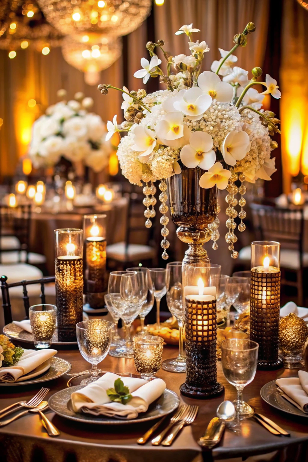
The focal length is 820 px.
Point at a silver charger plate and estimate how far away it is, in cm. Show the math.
Pixel: (150, 414)
Opposite edges: (50, 408), (175, 409)
Span in the image = √((175 - 50)² + (409 - 408)²) = 125 px
Physical span ≈ 27.0 cm
Distance from the camera = focal length × physical span / span in the image = 820 × 27.0 / 125 = 177.1 cm
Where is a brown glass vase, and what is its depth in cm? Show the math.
Pixel: (192, 211)
Opposite edges: (179, 161), (199, 261)
Span in the image = √((199 - 179)² + (261 - 161)²) = 102 px
Physical span ≈ 25.9 cm
Distance from the camera = focal length × physical span / span in the image = 820 × 25.9 / 102 = 208.2 cm
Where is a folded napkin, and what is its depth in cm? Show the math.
Pixel: (110, 408)
Opposite edges: (71, 402), (163, 392)
Span in the image = √((163 - 71)² + (402 - 392)²) = 93 px
Physical span ≈ 19.7 cm
Distance from the camera = focal length × physical span / span in the image = 820 × 19.7 / 93 = 173.7 cm
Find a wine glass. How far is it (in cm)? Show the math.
Pixel: (176, 312)
Opposite edges: (174, 261), (177, 371)
Span in the image = √((177 - 174)² + (371 - 261)²) = 110 px
Physical span ≈ 28.8 cm
Distance from the camera = focal length × physical span / span in the image = 820 × 28.8 / 110 = 214.7 cm
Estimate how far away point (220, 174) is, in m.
1.958
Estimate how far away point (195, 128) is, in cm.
196.7
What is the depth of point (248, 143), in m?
1.940
